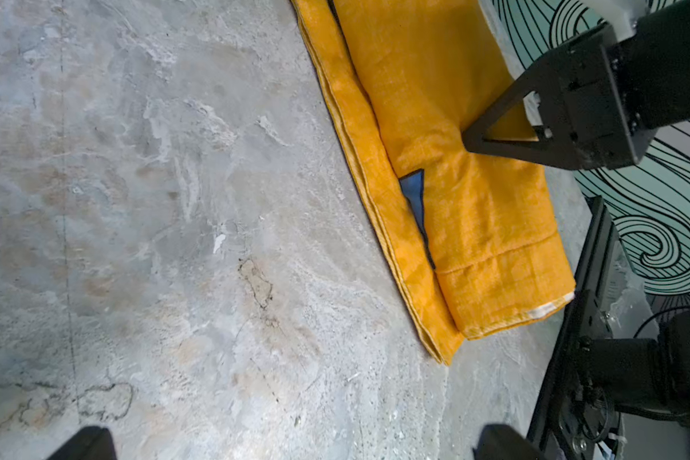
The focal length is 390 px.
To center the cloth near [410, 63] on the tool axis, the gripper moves nine centimetres right and six centimetres up.
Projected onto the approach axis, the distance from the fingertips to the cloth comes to twenty-five centimetres.
